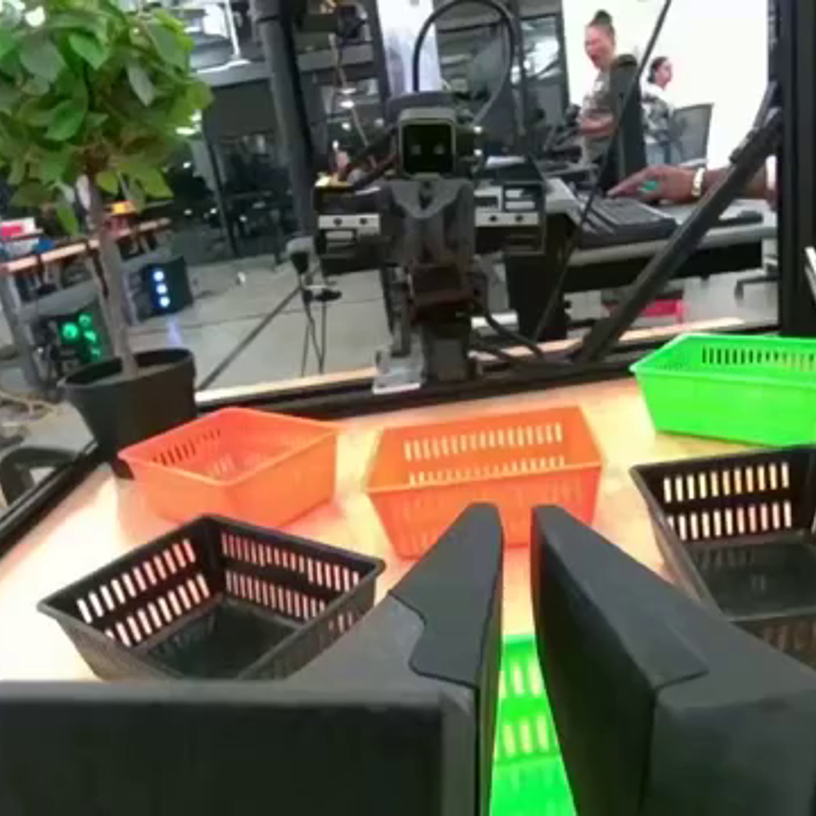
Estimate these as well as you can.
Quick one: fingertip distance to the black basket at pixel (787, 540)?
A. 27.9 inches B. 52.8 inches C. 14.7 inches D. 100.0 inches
C
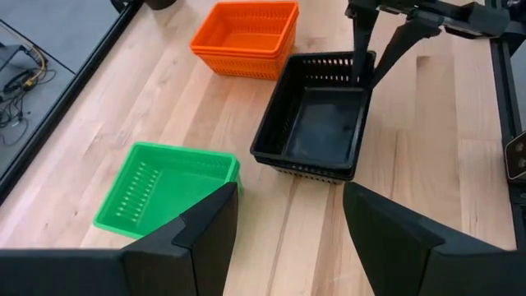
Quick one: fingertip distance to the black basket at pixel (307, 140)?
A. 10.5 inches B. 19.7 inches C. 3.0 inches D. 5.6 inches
A
